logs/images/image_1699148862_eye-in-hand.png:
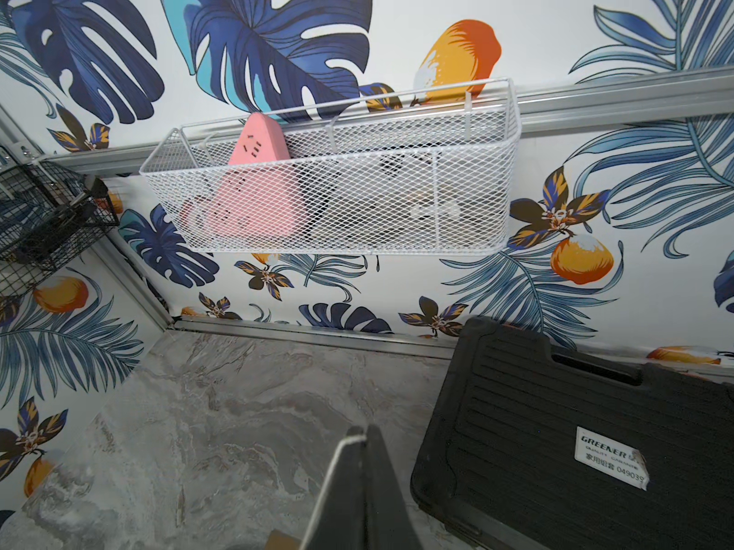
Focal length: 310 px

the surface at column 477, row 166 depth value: 244 mm
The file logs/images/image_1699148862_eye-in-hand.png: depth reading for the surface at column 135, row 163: 470 mm
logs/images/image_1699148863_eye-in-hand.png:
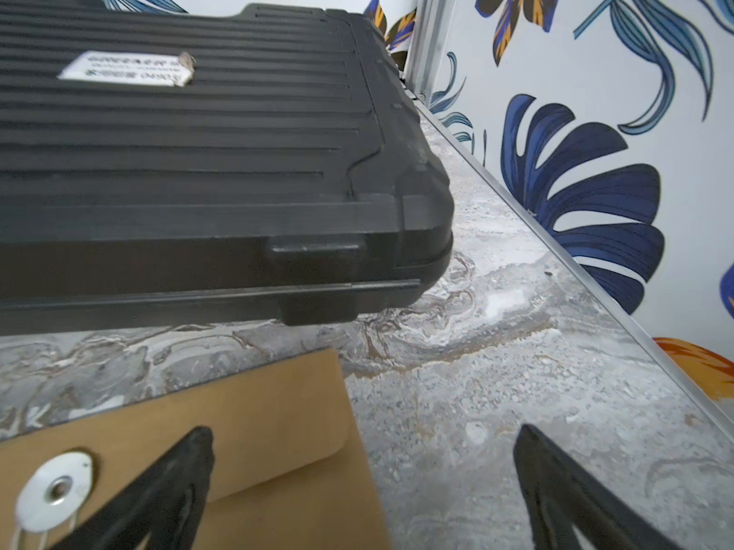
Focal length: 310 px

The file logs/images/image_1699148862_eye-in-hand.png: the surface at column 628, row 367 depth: 438 mm
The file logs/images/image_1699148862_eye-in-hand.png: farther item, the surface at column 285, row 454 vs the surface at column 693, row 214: The surface at column 285, row 454
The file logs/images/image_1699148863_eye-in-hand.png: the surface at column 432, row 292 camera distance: 210 mm
